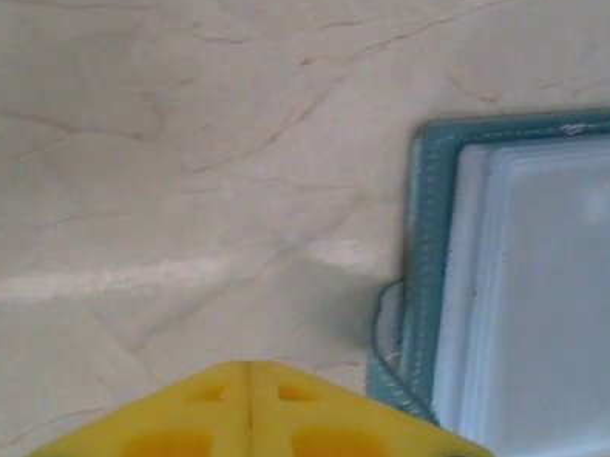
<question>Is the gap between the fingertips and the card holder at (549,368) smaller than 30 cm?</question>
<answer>yes</answer>
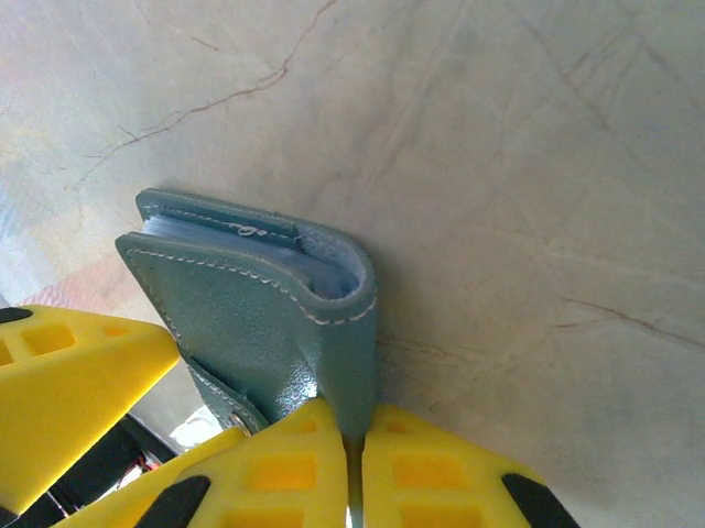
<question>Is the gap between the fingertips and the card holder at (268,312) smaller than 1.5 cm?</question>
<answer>no</answer>
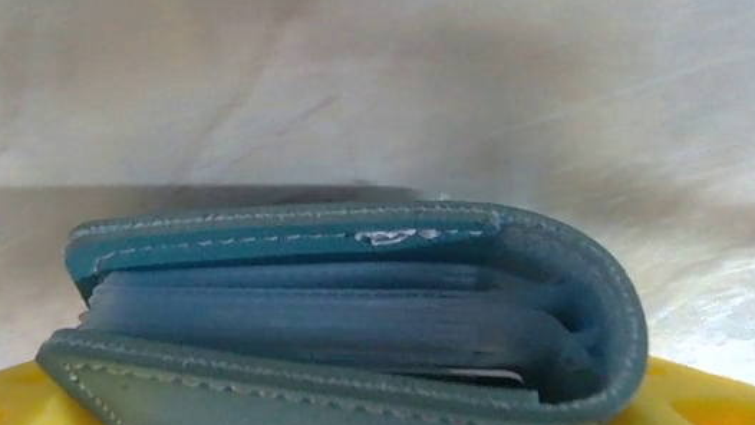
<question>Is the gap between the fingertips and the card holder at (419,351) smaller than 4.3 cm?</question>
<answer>yes</answer>
